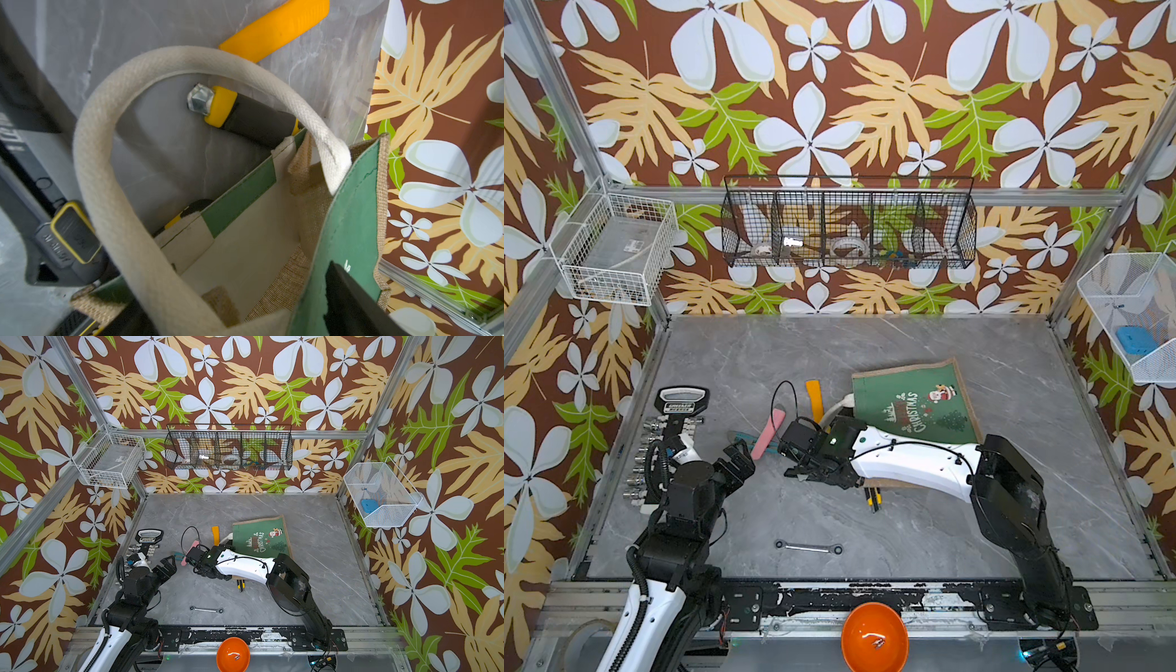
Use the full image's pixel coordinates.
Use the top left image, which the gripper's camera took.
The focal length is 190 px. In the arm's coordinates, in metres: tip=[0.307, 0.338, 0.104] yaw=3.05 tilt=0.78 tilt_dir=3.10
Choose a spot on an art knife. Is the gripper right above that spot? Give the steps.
Art knife: at (65, 235)
Going straight down, the gripper lands at: (169, 200)
Offset right in the picture ≈ -0.060 m
Offset up in the picture ≈ 0.018 m (measured in the arm's xy plane; from this camera angle, the point appears below the landing spot)
Picture right, in the arm's axes = (cos(yaw), sin(yaw)) = (cos(3.05), sin(3.05)) = (-0.996, 0.091)
Picture up, in the arm's axes = (-sin(yaw), cos(yaw)) = (-0.091, -0.996)
Move = offset right × picture right + offset up × picture up = -0.060 × (-0.996, 0.091) + 0.018 × (-0.091, -0.996) = (0.058, -0.023) m
Target = tip + move = (0.307, 0.338) + (0.058, -0.023) = (0.365, 0.315) m
Distance to move = √(0.058² + (-0.023)²) = 0.062 m
Lined up (within 0.02 m)? 0.062 ≥ 0.02, so no
